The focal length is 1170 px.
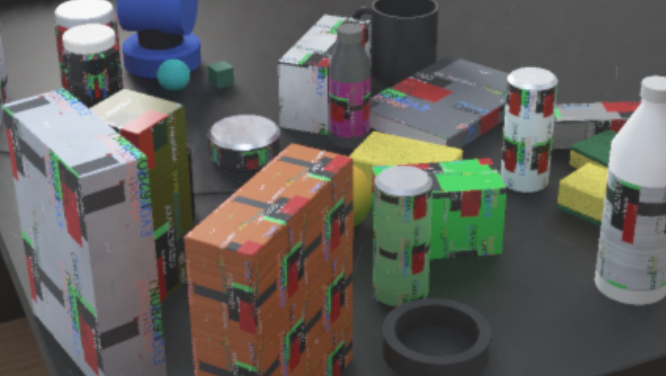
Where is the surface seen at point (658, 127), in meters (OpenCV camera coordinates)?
(0.291, -0.054, 1.053)

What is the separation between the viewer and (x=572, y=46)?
5.478ft

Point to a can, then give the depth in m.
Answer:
[528, 129], 1.267 m

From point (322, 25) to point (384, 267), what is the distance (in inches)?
19.62

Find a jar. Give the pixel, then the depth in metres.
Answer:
(91, 63), 1.372 metres

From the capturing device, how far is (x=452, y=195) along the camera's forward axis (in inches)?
45.77

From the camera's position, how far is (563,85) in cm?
155.7

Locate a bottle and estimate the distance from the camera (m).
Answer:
(348, 90), 1.367 m

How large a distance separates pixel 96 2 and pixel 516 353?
2.453 ft

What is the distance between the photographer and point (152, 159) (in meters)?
1.06

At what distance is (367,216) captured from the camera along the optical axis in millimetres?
1271

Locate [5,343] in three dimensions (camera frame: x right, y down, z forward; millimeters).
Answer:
(-586, 279, 2092)

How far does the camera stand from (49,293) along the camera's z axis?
105.8 centimetres

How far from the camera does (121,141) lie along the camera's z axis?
0.95m

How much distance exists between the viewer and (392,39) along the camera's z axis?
153.1 cm

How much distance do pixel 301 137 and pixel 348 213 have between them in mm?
469

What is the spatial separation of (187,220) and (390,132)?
1.236 feet
